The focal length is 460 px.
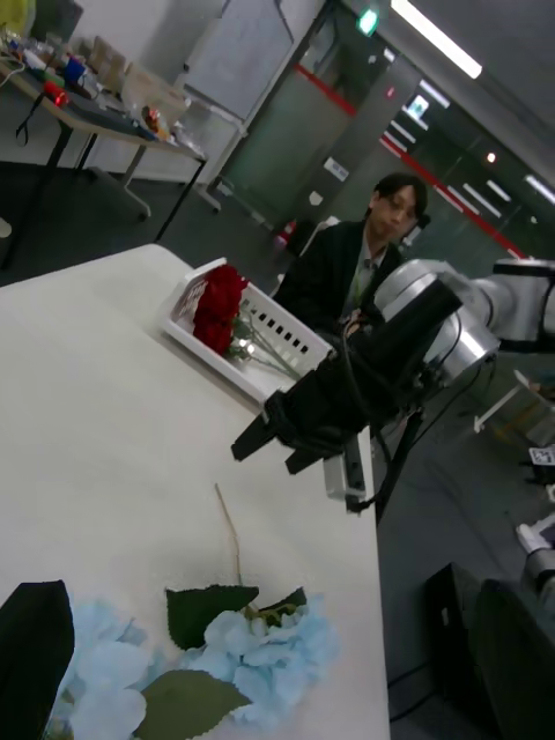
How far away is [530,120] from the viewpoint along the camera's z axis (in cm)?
440.6

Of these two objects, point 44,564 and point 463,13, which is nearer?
point 44,564

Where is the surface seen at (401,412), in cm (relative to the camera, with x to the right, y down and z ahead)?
(12.9, 4.3, 46.2)

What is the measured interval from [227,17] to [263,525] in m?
3.666

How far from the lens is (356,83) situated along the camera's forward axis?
4.681 metres

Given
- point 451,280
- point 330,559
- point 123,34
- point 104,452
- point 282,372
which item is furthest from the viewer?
point 123,34

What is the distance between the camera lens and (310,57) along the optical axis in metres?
4.717

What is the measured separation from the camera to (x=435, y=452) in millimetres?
3662

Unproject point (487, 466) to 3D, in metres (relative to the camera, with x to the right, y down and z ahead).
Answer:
(2.010, 0.912, 4.273)

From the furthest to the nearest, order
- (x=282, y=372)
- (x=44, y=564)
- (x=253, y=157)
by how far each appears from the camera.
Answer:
1. (x=253, y=157)
2. (x=282, y=372)
3. (x=44, y=564)

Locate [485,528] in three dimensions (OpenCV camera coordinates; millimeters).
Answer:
(1453, 1100, 3118)

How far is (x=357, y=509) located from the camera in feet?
1.494

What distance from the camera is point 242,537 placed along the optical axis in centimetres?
59.4

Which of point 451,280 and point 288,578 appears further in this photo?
point 288,578

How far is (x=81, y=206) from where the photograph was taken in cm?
287.6

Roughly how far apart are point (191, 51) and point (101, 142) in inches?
37.95

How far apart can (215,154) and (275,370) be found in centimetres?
449.9

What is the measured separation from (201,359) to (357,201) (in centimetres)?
463.5

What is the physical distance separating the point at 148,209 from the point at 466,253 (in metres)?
3.370

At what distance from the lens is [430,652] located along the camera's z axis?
1.825 m

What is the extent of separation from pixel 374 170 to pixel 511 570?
402.3cm

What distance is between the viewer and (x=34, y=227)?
2.326 metres

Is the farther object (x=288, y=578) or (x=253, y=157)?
(x=253, y=157)
